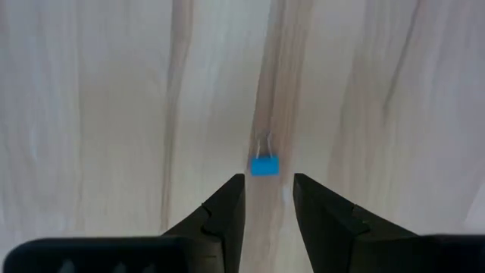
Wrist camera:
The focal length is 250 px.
What's the along-axis gap between the gripper tips and the small blue binder clip at column 264, row 165, in cm? Reply in plain English. Answer: The fingertips would come level with the small blue binder clip at column 264, row 165 after a forward move of 3.1 centimeters.
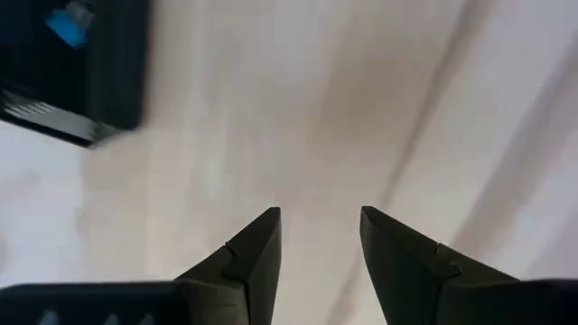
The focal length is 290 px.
What's the along-axis gap between the gripper tips and the organizer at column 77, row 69, in cm? Reply in plain English. Answer: The fingertips would come level with the organizer after a forward move of 7.3 centimeters.
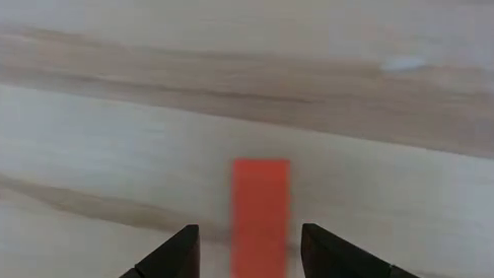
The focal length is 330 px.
What's the along-axis gap between the gripper tips and the red eraser, in cm? Reply in plain English. Answer: The fingertips would come level with the red eraser after a forward move of 1.6 centimeters.
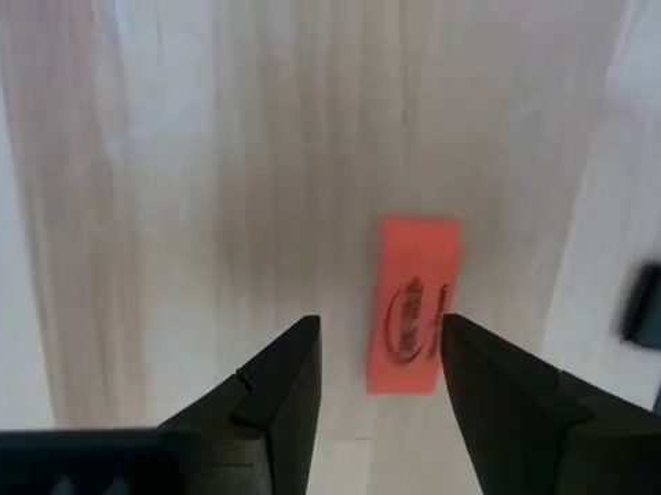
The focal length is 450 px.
What's the along-axis gap between the gripper tips and the red eraser at column 413, row 305, in cm? Reply in plain English. Answer: The fingertips would come level with the red eraser at column 413, row 305 after a forward move of 1.6 centimeters.
